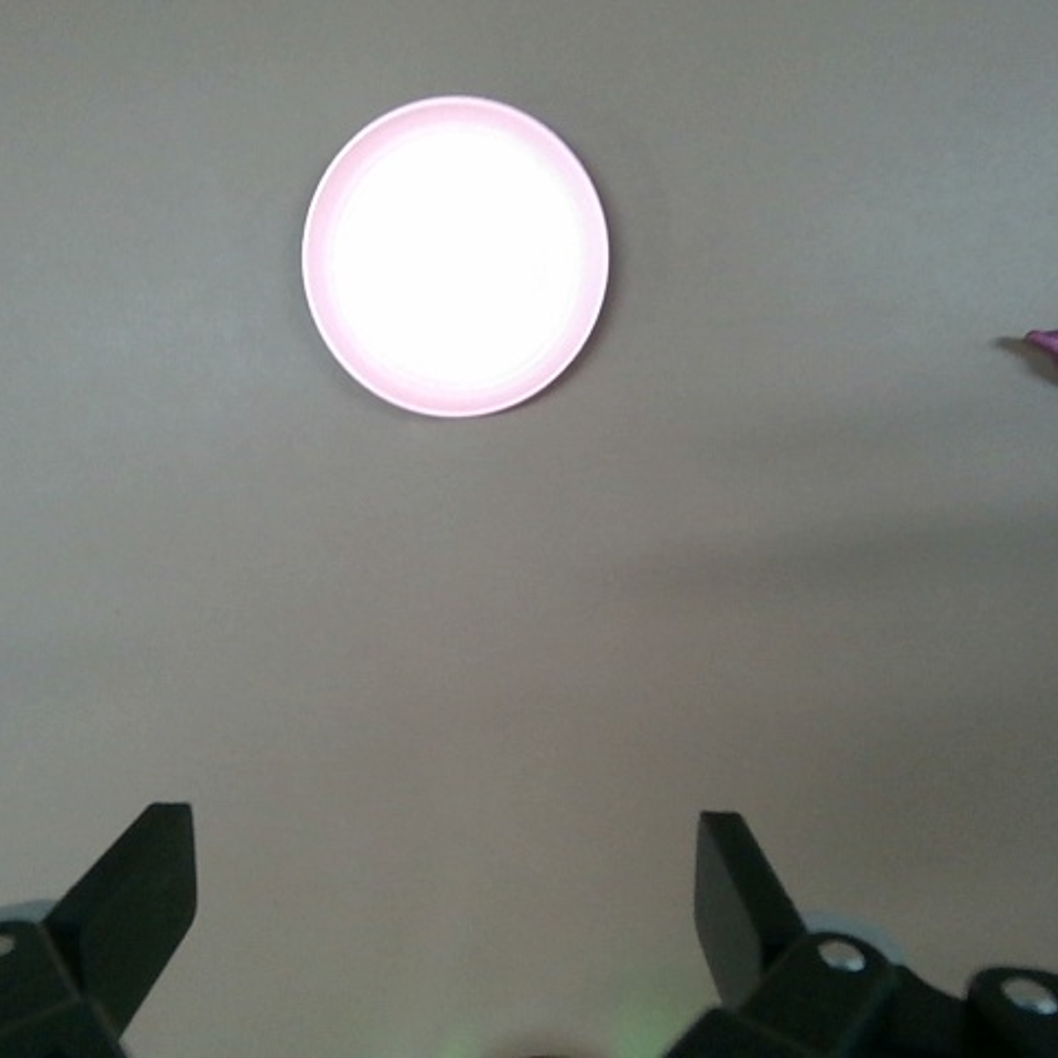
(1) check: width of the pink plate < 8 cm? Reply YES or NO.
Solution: NO
